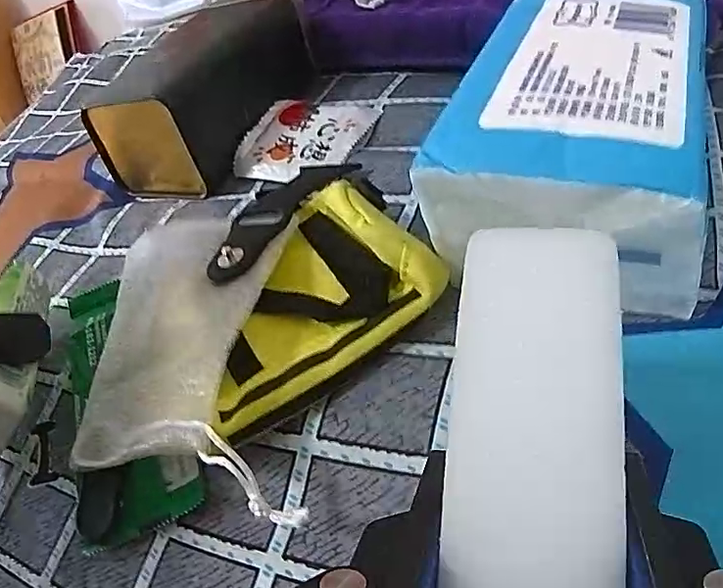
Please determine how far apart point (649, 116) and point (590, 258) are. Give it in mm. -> 84 mm
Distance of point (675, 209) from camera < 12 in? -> Yes.
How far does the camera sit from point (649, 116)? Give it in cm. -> It's 16.5 cm away.
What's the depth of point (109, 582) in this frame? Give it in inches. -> Its depth is about 6.9 in.
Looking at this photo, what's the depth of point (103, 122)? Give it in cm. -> I'd estimate 29.7 cm.
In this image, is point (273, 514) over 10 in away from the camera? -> No.
